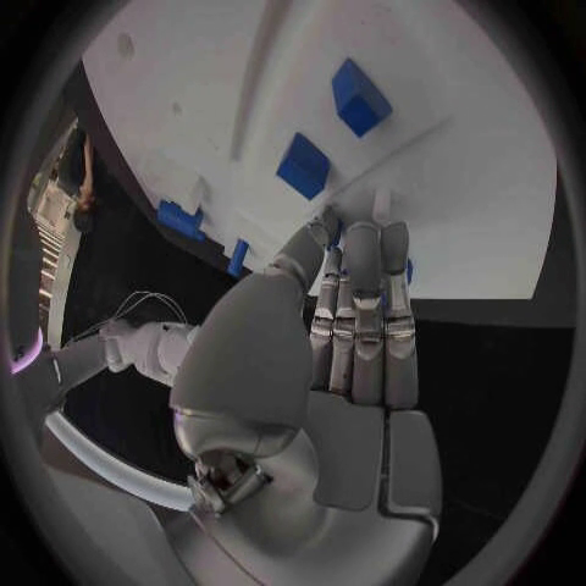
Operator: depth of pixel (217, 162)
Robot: I'd say 0.107 meters.
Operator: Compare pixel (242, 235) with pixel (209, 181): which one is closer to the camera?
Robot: Pixel (209, 181) is closer to the camera.
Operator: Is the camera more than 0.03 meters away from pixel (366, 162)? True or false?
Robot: True
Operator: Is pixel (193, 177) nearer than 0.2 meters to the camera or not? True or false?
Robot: True
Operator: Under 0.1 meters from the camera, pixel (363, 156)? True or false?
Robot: True
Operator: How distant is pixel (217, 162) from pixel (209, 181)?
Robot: My estimate is 0.033 meters.
